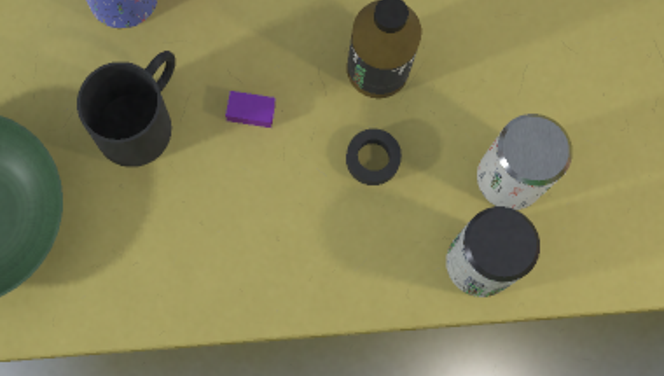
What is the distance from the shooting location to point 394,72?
1.056 metres

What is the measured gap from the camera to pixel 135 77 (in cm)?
106.7

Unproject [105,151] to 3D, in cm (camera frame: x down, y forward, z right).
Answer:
(-3.5, 106.8, -21.8)

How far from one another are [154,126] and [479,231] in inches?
12.19

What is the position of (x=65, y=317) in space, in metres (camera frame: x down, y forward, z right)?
(0.126, 1.080, -0.258)

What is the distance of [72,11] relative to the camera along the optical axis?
1.145m

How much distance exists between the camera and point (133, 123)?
1.118m

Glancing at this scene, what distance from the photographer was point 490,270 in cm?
98.2

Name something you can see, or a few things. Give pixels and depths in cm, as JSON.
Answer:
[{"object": "bottle", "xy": [383, 48], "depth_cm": 101.4}, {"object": "can", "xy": [493, 252], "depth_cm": 98.5}]

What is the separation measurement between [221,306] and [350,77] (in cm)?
26.2

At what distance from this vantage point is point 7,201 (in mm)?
1097

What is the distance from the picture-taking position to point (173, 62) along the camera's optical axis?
3.548 ft

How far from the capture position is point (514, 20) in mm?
1160
